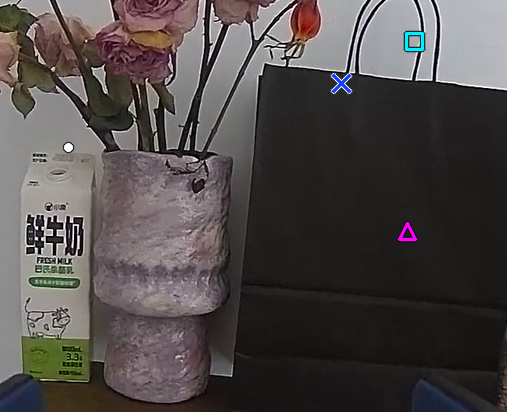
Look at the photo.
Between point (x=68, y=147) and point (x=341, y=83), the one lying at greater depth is point (x=68, y=147).
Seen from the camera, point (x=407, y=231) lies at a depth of 50.6 cm.
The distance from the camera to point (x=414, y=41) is 57.9 cm.
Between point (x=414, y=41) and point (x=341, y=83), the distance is 12.8 cm.
